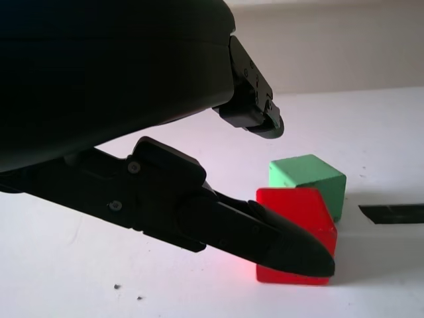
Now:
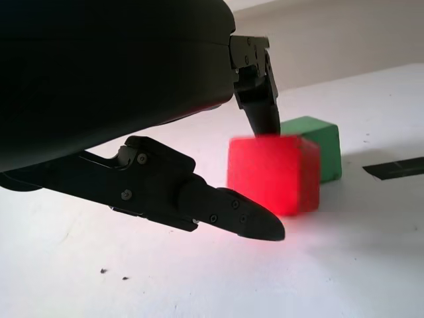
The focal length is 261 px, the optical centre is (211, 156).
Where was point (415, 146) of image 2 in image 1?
[406, 191]
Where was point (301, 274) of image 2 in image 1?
[304, 313]
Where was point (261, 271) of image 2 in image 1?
[268, 305]
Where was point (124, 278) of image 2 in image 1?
[138, 298]
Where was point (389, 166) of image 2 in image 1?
[383, 210]
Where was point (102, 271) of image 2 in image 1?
[115, 286]
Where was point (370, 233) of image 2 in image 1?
[365, 278]
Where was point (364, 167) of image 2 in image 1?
[360, 207]
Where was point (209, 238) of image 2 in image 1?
[218, 264]
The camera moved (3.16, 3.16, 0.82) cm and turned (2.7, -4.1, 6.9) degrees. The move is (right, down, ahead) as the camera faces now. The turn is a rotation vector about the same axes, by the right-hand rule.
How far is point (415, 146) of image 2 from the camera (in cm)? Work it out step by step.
In image 1: (406, 191)
Lens distortion: small
Corrected for the turn = (406, 191) rotated by (-2.7, 4.1, -6.9) degrees = (442, 180)
Parallax in y = 180 - 146 = 34 px
Pixels from centre = 180 - 156 = 24 px
Depth = (focal length × move down - pixels from centre × move ahead) / parallax = (261 × 3.16 - 24 × 0.82) / 34 = (824.76 - 19.68) / 34 = 805.08 / 34 = 23.7 cm
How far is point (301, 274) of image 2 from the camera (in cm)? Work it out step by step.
In image 1: (304, 313)
Lens distortion: small
Corrected for the turn = (304, 313) rotated by (-2.7, 4.1, -6.9) degrees = (349, 321)
Parallax in x = 349 - 301 = 48 px
Pixels from centre = 349 - 211 = 138 px
Depth = (focal length × move right - pixels from centre × move ahead) / parallax = (261 × 3.16 - 138 × 0.82) / 48 = (824.76 - 113.16) / 48 = 711.6 / 48 = 14.8 cm
